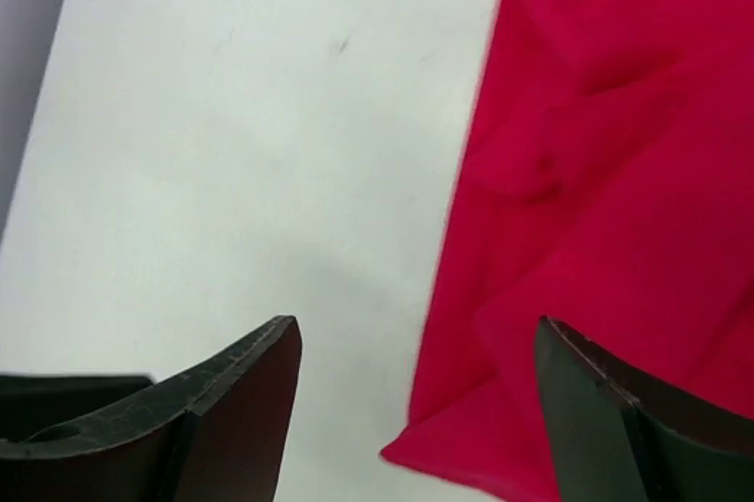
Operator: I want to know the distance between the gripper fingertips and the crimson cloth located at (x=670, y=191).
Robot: approx. 6.4 in
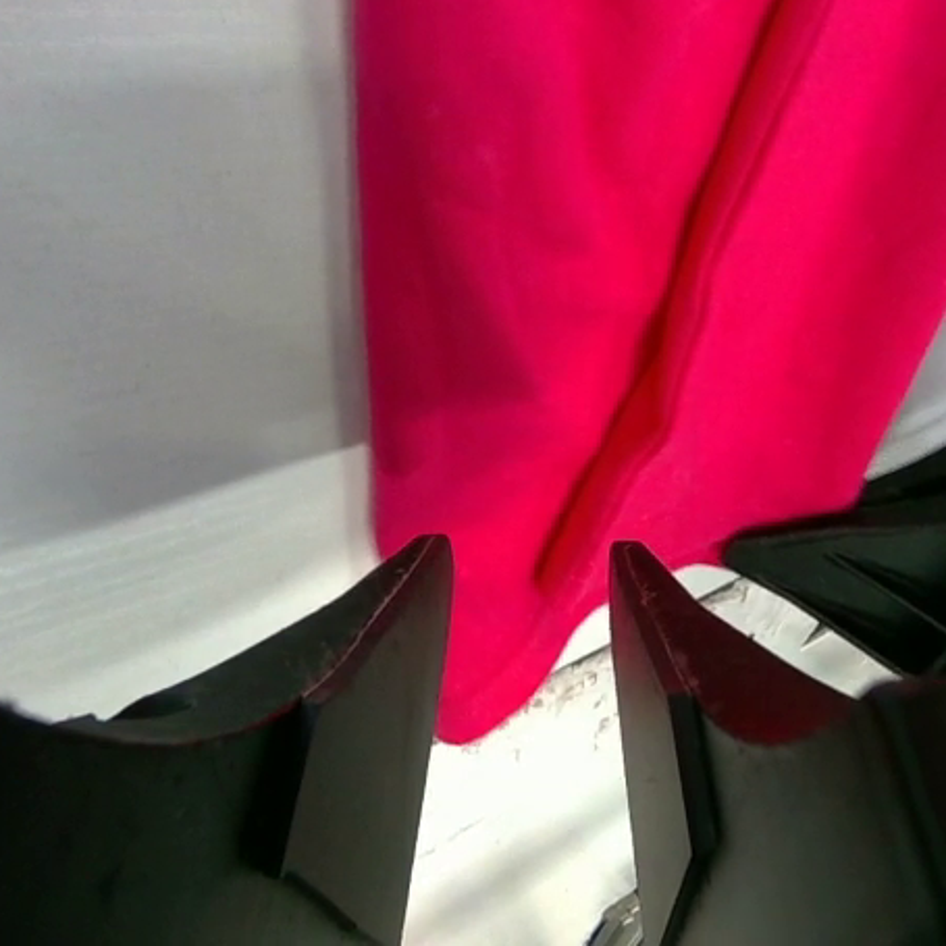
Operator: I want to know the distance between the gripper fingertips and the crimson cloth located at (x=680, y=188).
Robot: approx. 3.2 in
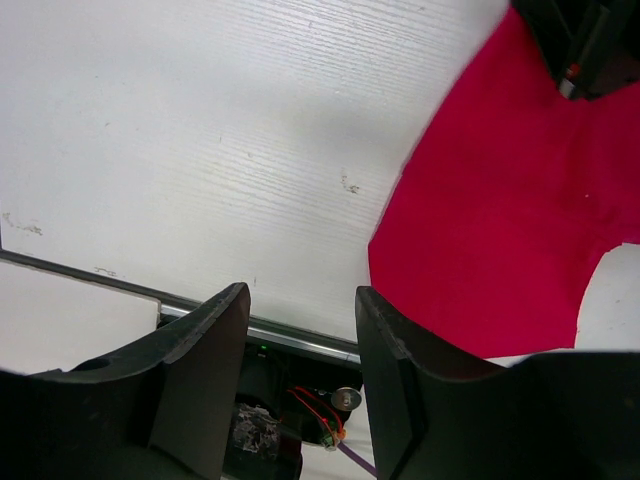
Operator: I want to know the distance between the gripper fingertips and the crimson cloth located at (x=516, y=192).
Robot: approx. 8.8 in
